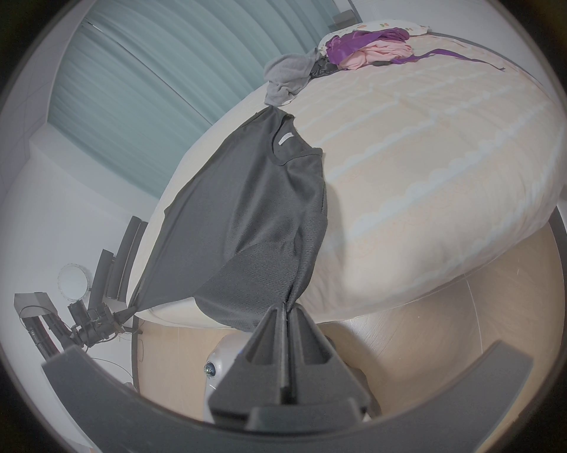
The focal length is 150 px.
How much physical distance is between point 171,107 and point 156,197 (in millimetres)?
1690

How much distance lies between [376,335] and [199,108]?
2119mm

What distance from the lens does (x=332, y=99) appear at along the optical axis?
25.7cm

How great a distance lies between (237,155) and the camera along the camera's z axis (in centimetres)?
34.1

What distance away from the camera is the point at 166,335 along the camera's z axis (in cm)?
94.6

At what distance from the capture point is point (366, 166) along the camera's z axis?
0.151 metres

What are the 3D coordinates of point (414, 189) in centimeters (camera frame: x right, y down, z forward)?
(12.1, -3.4, 11.1)

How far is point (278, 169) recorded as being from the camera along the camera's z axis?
0.228 meters

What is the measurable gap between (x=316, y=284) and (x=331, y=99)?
35.6 centimetres

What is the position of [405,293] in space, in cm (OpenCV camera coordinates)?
(11.5, 6.3, 11.2)

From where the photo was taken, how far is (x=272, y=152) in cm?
26.2

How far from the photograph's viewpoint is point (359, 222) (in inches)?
5.23

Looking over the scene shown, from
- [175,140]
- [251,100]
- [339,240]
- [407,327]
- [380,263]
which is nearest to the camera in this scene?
[380,263]

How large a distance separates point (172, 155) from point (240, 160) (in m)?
2.027

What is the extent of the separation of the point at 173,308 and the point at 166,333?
131.4 centimetres

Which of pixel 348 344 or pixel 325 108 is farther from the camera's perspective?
pixel 348 344

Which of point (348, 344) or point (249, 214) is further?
point (348, 344)

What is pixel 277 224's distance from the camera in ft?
0.537

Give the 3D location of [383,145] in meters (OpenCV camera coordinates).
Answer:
(0.119, -0.096, 0.148)

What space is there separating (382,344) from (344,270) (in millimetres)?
450

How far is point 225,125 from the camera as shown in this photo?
719 millimetres

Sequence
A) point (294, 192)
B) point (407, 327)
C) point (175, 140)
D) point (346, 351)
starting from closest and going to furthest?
point (294, 192)
point (407, 327)
point (346, 351)
point (175, 140)

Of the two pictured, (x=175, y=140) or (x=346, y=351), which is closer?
(x=346, y=351)
